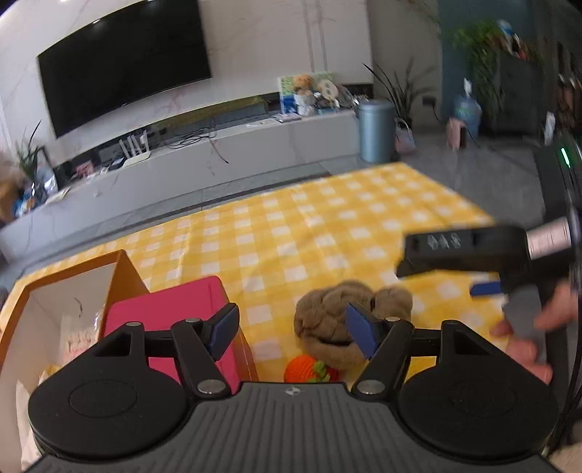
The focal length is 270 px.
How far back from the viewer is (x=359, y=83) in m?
1.700

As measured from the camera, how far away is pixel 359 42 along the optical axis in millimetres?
1509

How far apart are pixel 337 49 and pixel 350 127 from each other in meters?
0.601

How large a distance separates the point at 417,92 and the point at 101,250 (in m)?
2.341

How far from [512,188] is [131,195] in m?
2.359

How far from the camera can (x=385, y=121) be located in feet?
4.751

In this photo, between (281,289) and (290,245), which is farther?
(290,245)

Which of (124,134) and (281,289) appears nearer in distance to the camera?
(281,289)

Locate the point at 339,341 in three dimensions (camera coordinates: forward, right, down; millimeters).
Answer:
(240, 43, 90)

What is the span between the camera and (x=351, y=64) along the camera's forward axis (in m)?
1.606

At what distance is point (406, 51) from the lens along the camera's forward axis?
1.611 m

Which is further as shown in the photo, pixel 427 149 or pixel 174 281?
pixel 427 149

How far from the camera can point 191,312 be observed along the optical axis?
179 millimetres

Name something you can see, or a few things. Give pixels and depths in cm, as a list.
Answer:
- black TV (124, 62): 111.0 cm
- brown plush toy (337, 320): 24.5 cm
- yellow checked cloth (309, 226): 44.2 cm
- orange box (122, 277): 24.8 cm
- orange knitted toy (309, 369): 22.8 cm
- grey TV bench (204, 156): 148.0 cm

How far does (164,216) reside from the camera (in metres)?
1.392

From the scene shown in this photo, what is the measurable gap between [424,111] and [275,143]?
1418 millimetres

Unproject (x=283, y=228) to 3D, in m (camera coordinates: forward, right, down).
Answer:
(0.446, -0.015, -0.026)

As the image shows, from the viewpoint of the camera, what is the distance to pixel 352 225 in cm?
43.1
